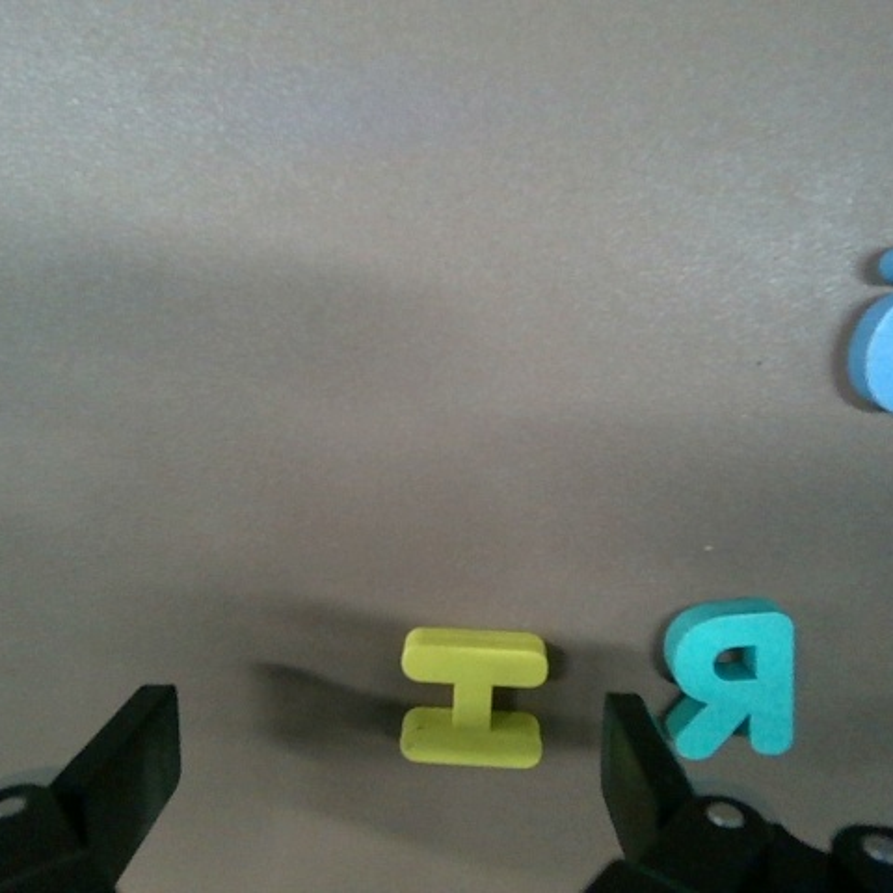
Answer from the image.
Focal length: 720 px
required fingertip move to reach the yellow letter ... Right by 1.8 cm, then up by 0.9 cm, then back by 0.5 cm.
